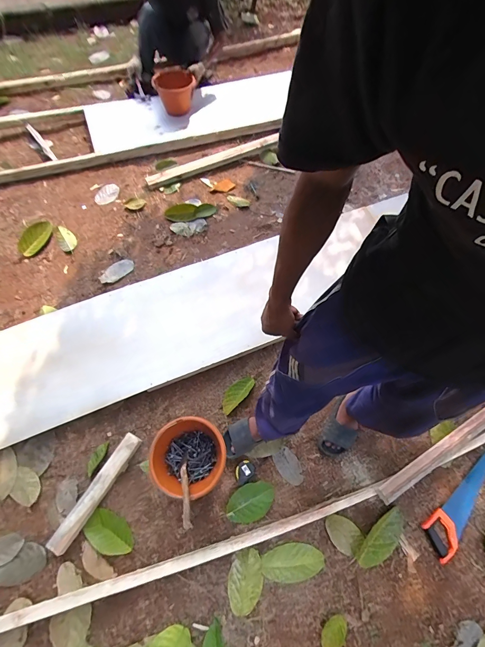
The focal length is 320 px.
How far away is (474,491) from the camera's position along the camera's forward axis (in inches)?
46.40

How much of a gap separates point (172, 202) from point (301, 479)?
150.8 cm

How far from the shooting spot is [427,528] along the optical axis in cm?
110.8

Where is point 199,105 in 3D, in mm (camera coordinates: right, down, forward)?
(-292, -1475, 2139)

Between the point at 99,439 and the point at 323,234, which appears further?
the point at 99,439

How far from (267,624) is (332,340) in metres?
1.019

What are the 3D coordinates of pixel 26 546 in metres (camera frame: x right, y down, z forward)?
(-0.732, 0.757, 1.068)

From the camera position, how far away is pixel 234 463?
1.182 m

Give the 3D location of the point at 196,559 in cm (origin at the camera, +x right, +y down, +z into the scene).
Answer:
(-15.1, 77.2, 103.2)

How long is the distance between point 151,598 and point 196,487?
395 mm

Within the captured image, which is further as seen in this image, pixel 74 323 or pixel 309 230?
pixel 74 323

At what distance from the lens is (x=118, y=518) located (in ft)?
3.668

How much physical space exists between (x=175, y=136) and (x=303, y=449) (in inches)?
77.69

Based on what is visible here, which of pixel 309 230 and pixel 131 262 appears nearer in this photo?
pixel 309 230

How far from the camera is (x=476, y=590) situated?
1.055 meters

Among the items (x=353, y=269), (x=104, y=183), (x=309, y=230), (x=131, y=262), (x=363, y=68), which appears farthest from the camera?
(x=104, y=183)

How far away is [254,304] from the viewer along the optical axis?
1382mm

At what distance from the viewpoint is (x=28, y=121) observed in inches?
78.39

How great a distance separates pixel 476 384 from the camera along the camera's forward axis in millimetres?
525

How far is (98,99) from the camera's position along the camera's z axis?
2110 millimetres

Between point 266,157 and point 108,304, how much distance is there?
1325mm

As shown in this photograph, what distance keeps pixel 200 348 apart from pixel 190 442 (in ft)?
1.205

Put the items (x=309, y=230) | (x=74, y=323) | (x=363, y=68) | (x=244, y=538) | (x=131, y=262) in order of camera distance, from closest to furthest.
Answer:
(x=363, y=68) < (x=309, y=230) < (x=244, y=538) < (x=74, y=323) < (x=131, y=262)
